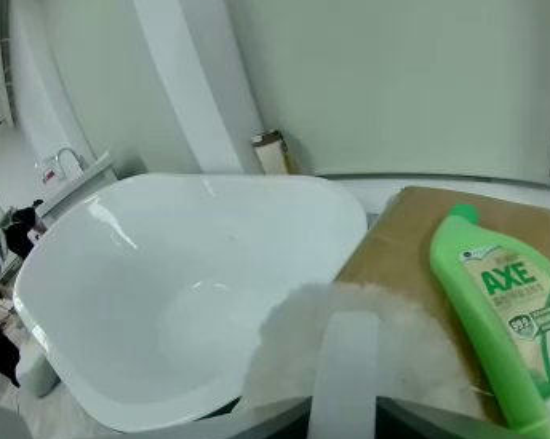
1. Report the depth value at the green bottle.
2.9 inches
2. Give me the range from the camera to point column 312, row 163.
29.8 inches
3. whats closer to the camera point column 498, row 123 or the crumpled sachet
I can't tell, because I don't see any crumpled sachet.
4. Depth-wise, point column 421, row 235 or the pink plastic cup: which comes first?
I can't tell, because I don't see any pink plastic cup.
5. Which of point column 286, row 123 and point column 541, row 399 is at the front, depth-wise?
Point column 541, row 399
